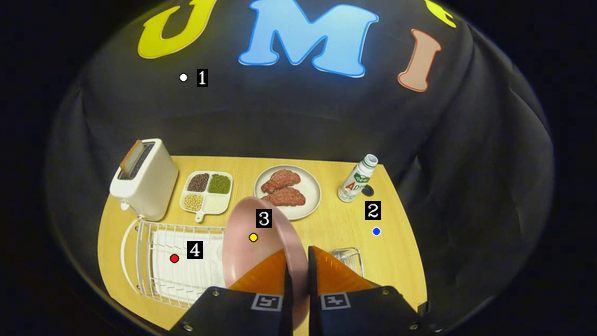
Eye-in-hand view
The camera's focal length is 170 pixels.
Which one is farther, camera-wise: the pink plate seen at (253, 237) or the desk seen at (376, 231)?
The desk.
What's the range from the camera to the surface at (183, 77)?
36.5cm.
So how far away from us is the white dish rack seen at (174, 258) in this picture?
30.4cm.
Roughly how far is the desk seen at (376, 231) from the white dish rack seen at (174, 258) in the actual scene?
59.9cm.
